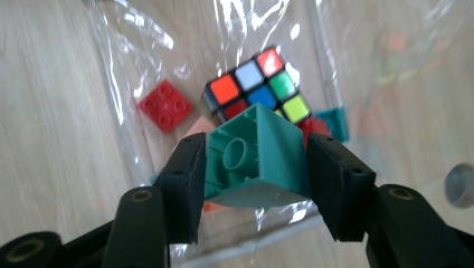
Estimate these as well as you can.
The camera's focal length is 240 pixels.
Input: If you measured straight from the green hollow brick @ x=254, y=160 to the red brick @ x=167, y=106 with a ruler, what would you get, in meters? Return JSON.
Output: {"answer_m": 0.127}
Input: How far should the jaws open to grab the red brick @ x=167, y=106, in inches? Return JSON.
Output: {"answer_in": 1.3}
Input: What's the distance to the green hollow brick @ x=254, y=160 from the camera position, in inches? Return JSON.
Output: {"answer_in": 3.2}
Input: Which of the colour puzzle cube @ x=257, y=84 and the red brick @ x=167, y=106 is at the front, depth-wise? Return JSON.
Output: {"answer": "colour puzzle cube"}
